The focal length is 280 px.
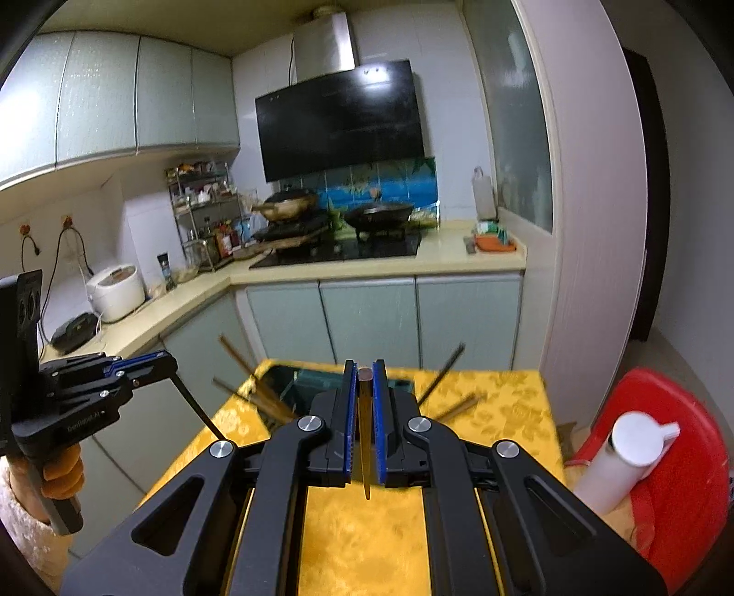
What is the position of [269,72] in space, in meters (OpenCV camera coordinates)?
(-0.566, -1.366, 1.204)

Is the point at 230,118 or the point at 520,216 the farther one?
the point at 230,118

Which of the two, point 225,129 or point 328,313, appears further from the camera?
point 225,129

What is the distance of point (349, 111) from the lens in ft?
3.734

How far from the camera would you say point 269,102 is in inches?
46.50

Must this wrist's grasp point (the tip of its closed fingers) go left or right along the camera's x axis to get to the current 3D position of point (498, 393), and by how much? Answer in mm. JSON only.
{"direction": "right", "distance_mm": 258}

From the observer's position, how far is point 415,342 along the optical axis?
108.0 centimetres

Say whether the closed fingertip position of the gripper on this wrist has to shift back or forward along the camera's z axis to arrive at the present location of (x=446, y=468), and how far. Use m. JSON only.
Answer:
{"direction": "back", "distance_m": 0.072}

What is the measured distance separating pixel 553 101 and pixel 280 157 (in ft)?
4.224

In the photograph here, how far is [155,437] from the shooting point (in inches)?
27.67

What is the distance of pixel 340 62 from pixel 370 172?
65.4 cm

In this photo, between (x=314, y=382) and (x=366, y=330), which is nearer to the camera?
(x=314, y=382)

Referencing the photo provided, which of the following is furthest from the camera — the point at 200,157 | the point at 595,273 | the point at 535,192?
the point at 200,157

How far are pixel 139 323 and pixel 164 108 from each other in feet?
3.310

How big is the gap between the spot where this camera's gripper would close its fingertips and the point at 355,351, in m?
1.056

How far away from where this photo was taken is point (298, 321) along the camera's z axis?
1.175m

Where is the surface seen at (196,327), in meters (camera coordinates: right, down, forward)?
(-0.665, 0.105, 0.973)

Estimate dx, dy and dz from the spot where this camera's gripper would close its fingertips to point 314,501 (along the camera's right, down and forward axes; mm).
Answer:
(-74, 259, 205)

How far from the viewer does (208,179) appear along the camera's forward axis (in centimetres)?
133.4

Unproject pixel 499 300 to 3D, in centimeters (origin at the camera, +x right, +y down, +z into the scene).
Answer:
(48.3, 0.0, 93.1)

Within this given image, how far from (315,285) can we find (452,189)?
2.792 ft

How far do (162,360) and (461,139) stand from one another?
1479mm

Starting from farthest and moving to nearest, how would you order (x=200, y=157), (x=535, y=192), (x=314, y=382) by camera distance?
(x=200, y=157) → (x=535, y=192) → (x=314, y=382)

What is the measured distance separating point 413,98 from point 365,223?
2.192ft

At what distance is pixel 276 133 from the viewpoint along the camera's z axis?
125.1 cm

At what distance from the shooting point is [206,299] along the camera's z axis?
1.033m

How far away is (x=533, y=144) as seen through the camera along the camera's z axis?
2.012 ft
